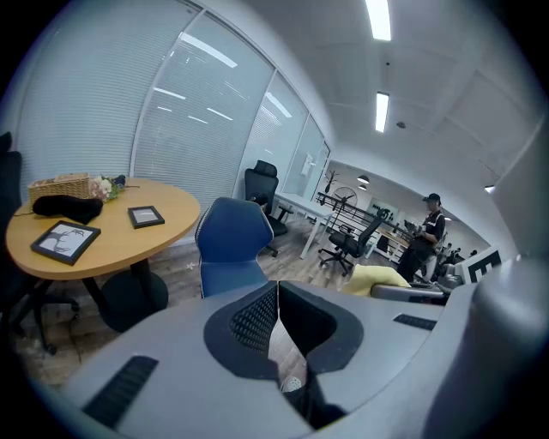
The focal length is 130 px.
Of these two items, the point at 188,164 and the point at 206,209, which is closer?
the point at 188,164

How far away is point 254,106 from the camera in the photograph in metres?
1.17

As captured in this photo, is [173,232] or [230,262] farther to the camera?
[230,262]

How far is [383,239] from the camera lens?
3.26 m

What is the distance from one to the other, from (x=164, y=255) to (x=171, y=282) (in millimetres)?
359

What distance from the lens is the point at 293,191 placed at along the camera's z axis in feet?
9.18

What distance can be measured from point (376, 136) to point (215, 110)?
4.13 meters

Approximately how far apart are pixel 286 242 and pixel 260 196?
3.216 ft

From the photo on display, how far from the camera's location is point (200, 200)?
4.046ft

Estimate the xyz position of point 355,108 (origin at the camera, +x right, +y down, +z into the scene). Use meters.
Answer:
(1.834, -2.537, 2.155)

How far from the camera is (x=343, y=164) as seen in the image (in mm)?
3573

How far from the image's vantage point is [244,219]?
73.6 cm

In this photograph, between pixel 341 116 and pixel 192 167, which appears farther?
pixel 341 116

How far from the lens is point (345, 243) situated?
170.0cm

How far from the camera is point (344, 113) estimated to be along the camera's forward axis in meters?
2.55

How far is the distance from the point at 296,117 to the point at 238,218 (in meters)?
2.02

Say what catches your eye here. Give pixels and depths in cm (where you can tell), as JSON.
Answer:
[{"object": "person", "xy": [425, 244]}, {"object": "cloth", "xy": [378, 279], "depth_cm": 15.0}]

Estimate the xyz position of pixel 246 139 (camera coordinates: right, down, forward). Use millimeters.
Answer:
(-331, -905, 1325)
